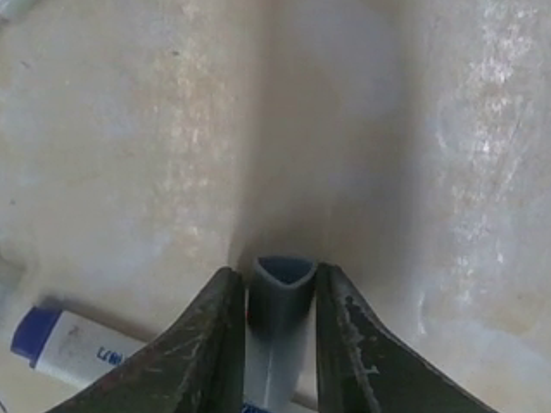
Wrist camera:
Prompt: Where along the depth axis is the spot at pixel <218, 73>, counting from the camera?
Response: 0.135 metres.

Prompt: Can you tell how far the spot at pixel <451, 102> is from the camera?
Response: 0.133 metres.

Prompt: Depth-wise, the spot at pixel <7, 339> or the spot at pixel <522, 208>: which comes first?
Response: The spot at pixel <522, 208>.

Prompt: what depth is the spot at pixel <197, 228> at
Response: 0.149 metres.

